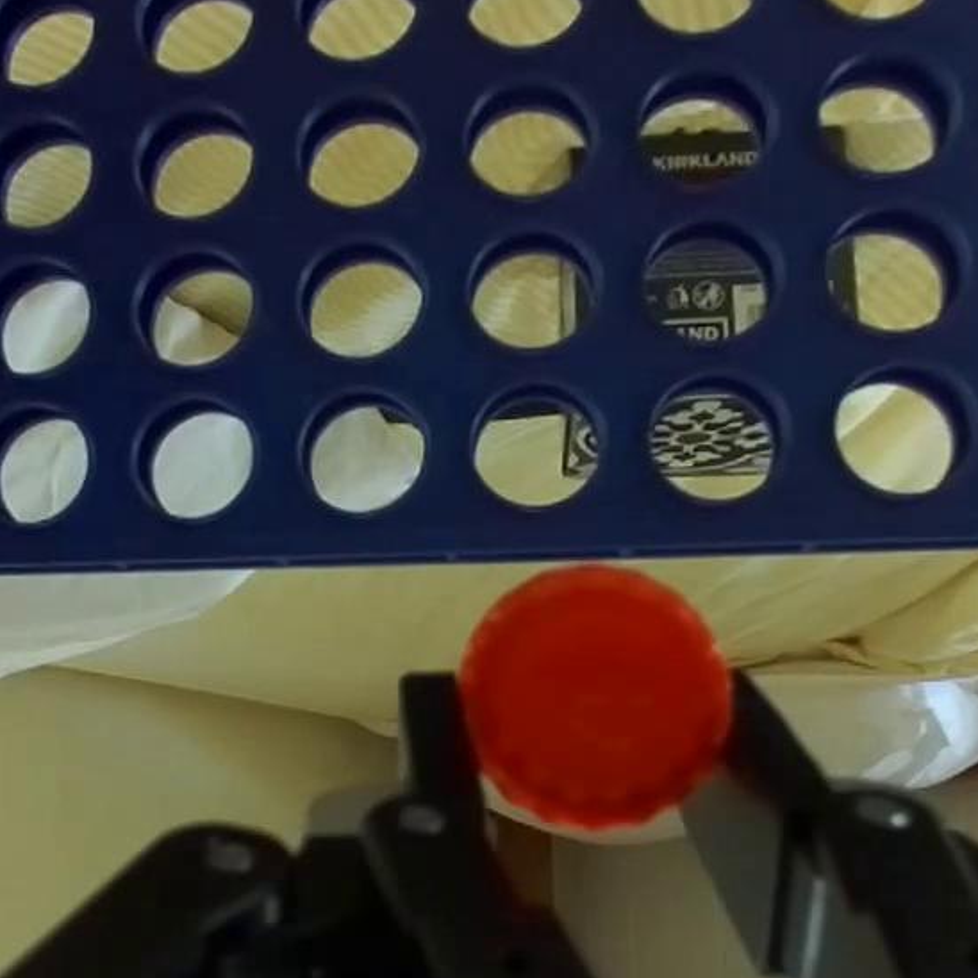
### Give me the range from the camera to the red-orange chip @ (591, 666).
15.4 cm

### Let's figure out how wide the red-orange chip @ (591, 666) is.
3.1 cm

